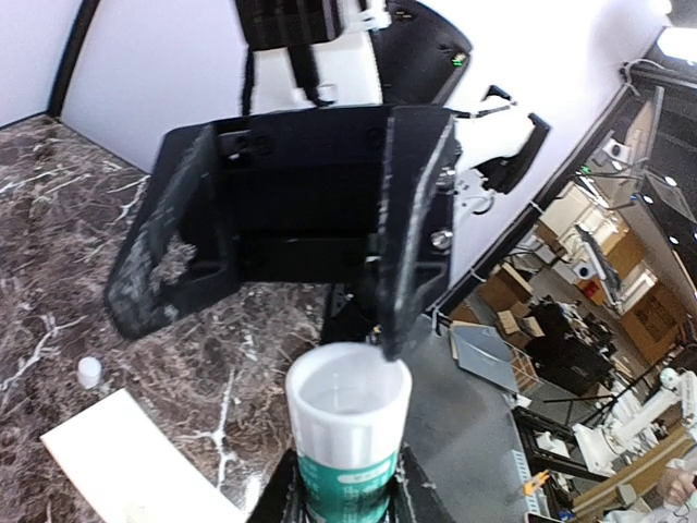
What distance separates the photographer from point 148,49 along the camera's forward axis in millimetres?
587

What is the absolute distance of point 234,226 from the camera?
14.6 cm

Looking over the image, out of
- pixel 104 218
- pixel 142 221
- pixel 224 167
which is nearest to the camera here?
pixel 142 221

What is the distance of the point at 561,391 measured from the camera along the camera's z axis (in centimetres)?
315.7

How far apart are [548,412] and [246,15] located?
346.6 cm

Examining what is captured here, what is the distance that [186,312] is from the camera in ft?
0.354

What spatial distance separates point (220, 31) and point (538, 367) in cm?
360.5

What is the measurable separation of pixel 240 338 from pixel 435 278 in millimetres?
426

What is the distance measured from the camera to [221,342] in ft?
1.540

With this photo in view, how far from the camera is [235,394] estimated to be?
16.59 inches

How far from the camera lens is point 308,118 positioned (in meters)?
0.125

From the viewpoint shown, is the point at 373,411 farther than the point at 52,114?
No

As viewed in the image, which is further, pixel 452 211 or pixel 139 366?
pixel 139 366

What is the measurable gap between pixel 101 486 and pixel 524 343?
3737 mm

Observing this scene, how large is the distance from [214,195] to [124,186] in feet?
1.862

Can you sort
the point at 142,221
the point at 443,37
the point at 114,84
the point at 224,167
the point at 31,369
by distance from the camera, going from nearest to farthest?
the point at 142,221
the point at 224,167
the point at 443,37
the point at 31,369
the point at 114,84

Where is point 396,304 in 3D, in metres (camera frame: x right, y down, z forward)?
(0.011, 0.008, 0.069)

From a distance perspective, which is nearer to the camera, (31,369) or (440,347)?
(31,369)

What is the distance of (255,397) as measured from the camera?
43.6 centimetres

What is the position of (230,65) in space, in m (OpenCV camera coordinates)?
(-0.202, -0.365, 0.609)

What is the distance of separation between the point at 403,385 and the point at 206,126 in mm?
106

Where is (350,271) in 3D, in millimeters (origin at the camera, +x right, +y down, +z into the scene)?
(4, 3, 145)

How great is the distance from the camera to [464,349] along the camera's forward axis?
828 millimetres
